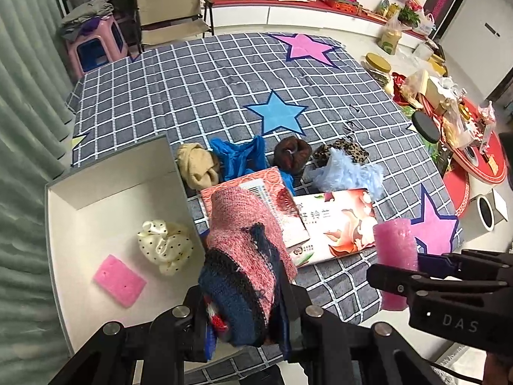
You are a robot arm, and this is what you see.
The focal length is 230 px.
Hey, how wide's the cream polka-dot scrunchie near x=165, y=246? 0.075 metres.
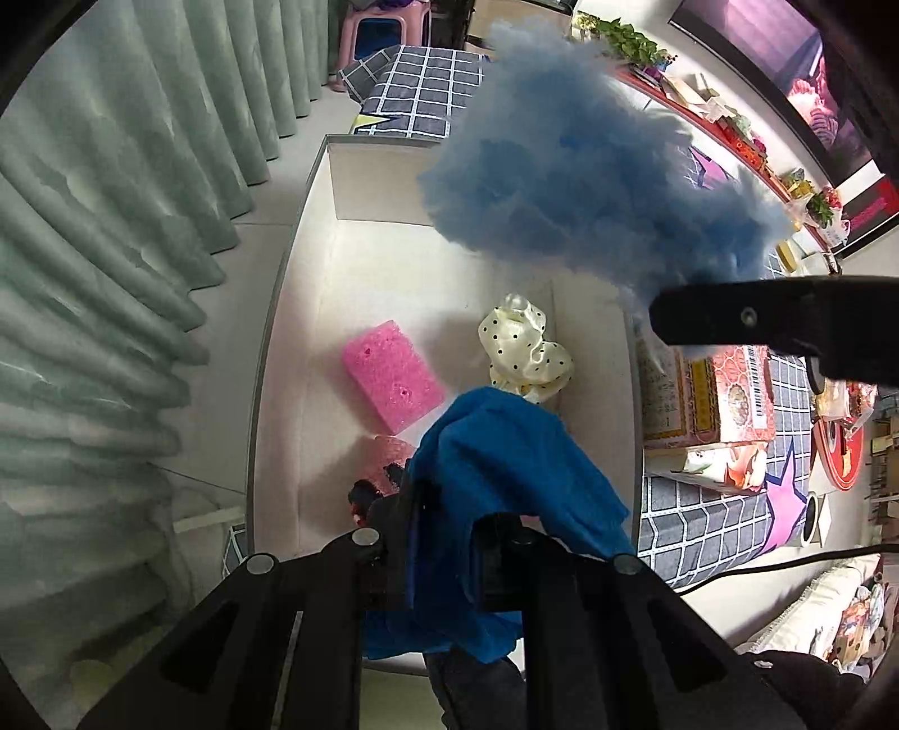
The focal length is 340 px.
Hey, how wide's the pink sponge? 0.047 metres.
